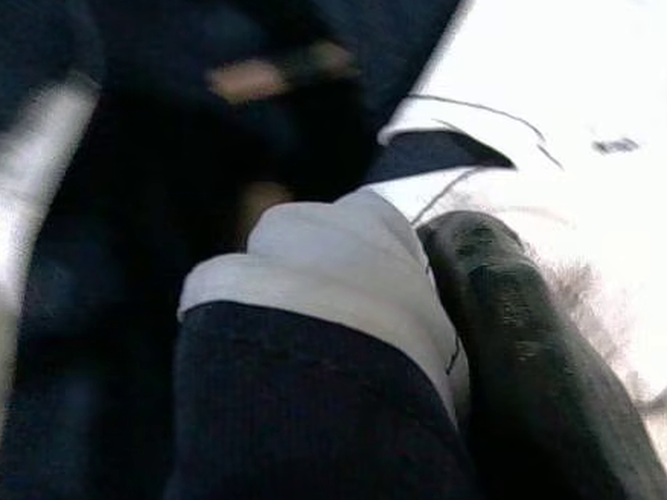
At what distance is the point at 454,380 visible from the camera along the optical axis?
6.4 centimetres

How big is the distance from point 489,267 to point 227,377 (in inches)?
1.28

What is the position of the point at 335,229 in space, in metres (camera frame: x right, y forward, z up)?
(0.000, 0.070, 0.002)

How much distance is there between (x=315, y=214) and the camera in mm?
74

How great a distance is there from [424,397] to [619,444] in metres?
0.018

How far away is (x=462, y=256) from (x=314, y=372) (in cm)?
2.8

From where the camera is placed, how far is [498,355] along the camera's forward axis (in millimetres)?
63

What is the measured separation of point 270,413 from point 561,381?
0.028 meters

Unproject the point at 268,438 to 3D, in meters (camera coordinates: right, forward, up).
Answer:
(-0.006, 0.056, -0.017)

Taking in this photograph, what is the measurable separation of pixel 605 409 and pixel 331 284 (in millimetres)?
29

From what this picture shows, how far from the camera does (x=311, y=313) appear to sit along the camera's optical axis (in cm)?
6.3

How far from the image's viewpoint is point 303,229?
7.1 centimetres

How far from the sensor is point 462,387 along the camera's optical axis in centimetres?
6.5

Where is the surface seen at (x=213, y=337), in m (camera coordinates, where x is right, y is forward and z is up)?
(-0.012, 0.062, -0.009)

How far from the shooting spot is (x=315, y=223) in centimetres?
7.2

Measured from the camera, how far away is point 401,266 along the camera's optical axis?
0.233 ft

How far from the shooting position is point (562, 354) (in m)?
0.062
